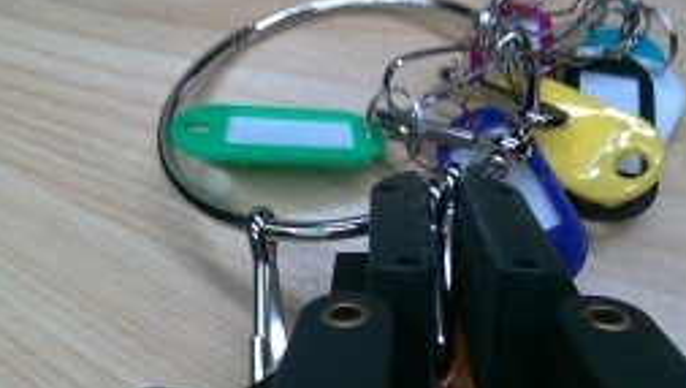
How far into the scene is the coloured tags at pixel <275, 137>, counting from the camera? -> roughly 5.0 inches
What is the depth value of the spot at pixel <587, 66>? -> roughly 5.1 inches
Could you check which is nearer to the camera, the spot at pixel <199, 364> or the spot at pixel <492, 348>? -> the spot at pixel <492, 348>
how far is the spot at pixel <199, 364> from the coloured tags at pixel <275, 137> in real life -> roughly 1.9 inches
